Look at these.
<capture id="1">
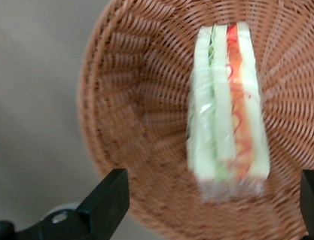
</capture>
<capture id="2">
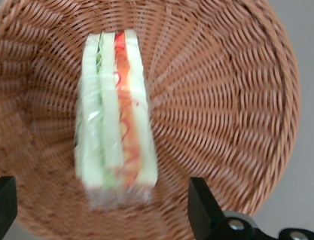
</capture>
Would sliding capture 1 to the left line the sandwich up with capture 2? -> yes
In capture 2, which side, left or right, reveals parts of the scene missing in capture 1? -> right
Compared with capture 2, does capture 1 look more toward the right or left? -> left
